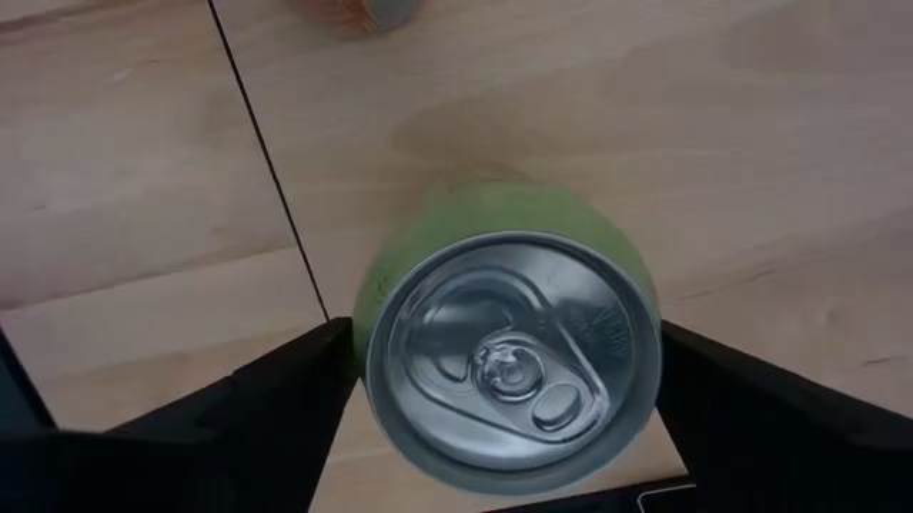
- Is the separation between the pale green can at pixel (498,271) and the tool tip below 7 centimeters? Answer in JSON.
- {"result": true}
